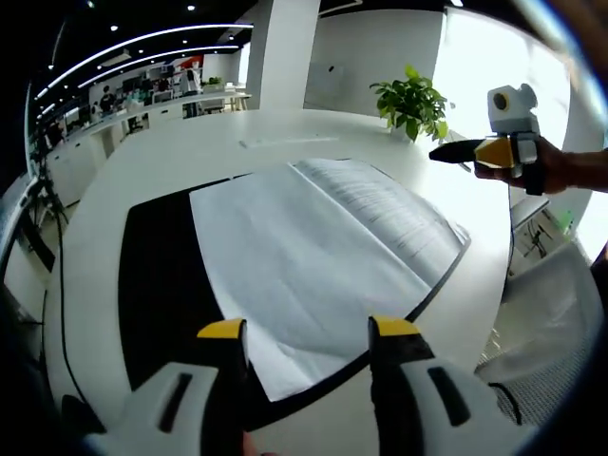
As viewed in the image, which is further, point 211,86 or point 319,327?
point 211,86

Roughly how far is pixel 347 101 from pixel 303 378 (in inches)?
131.37

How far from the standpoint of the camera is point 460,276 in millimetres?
206

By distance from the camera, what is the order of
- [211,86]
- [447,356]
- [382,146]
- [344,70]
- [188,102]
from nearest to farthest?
[447,356]
[382,146]
[188,102]
[344,70]
[211,86]

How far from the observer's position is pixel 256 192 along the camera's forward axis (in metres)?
0.28

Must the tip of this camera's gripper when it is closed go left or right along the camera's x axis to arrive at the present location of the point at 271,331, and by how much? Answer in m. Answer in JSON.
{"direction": "left", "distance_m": 0.032}

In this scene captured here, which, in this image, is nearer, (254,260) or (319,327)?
(319,327)

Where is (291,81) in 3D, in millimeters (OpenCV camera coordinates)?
(-228, -2111, 2316)

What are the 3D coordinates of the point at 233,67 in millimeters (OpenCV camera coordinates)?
(-2416, -5241, 4664)

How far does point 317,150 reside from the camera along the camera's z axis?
463mm

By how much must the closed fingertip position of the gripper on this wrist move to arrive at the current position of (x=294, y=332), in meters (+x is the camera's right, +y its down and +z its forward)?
(-0.013, 0.024, 0.027)

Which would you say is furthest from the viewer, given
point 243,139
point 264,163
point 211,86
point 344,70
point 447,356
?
point 211,86

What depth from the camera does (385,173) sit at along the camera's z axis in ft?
1.37

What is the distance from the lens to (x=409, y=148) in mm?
687

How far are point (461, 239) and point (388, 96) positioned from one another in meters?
0.77

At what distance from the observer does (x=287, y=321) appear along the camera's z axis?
14.9 cm

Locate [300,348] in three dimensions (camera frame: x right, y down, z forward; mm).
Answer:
(-5, 92, 134)

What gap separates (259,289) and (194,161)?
33.8 cm

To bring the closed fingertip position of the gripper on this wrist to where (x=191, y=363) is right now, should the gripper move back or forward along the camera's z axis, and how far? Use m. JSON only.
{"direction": "back", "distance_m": 0.059}

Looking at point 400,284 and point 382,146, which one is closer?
point 400,284

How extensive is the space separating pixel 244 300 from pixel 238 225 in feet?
0.32

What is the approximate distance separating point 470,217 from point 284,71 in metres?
2.89

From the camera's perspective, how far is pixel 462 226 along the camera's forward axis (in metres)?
0.28

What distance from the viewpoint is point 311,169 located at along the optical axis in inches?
13.28

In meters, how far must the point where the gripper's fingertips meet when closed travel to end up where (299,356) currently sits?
0.04

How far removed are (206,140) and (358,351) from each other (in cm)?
57.9

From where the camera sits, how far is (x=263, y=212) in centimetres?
25.0
